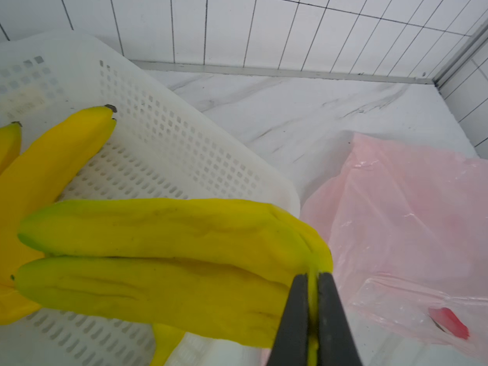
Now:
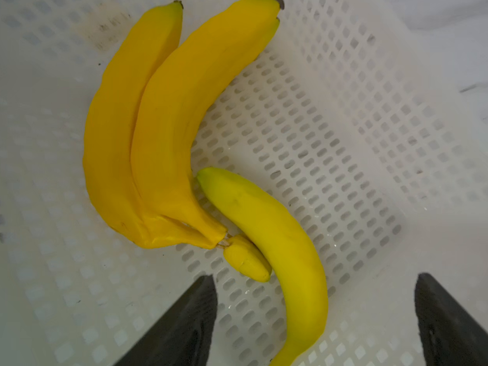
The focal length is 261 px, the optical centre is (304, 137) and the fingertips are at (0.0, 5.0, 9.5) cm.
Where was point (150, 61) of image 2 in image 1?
out of view
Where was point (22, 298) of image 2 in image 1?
out of view
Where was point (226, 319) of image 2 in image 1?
[99, 362]
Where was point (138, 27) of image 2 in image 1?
out of view
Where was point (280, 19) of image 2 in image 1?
[116, 119]
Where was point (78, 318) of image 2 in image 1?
out of view
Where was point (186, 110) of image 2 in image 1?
[33, 201]
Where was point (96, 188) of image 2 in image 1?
out of view
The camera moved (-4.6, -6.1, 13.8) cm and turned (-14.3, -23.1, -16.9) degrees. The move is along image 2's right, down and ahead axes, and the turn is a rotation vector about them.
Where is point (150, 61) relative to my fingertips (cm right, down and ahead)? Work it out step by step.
Same point in image 1: out of view, so can't triangulate
Estimated depth ≈ 17.9 cm
Right of the camera ≈ -10.6 cm
Down from the camera ≈ -4.8 cm
From the fingertips = (right, down, depth) - fingertips = (-10.6, -4.8, 17.9) - (0.0, 5.0, 9.5) = (-10.6, -9.8, 8.4) cm
Would the fingertips close on that exact spot? no
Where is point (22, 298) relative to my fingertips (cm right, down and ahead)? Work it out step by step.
Same point in image 1: out of view, so can't triangulate
Estimated depth ≈ 12.8 cm
Right of the camera ≈ -13.9 cm
Down from the camera ≈ 7.4 cm
From the fingertips = (right, down, depth) - fingertips = (-13.9, 7.4, 12.8) - (0.0, 5.0, 9.5) = (-13.9, 2.4, 3.3) cm
Would the fingertips close on that exact spot? no
